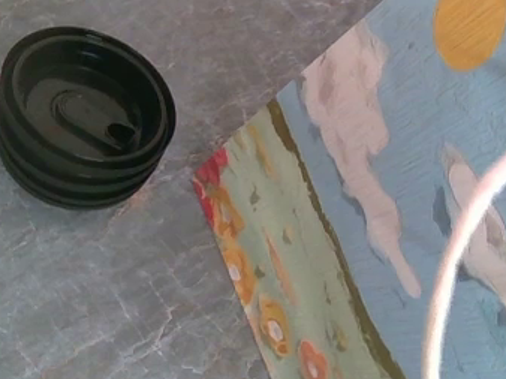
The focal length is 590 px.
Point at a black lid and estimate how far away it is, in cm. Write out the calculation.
Location: (86, 108)
Opposite edges: (81, 207), (89, 31)
Size in the image = √((89 − 81)² + (207 − 31)²) = 176 px
Physical size ≈ 9.6 cm
Depth = focal length × physical size ÷ size in the image = 590 × 9.6 ÷ 176 = 32.2 cm
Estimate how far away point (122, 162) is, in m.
0.292
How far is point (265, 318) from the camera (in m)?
0.345
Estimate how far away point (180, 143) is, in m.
0.382
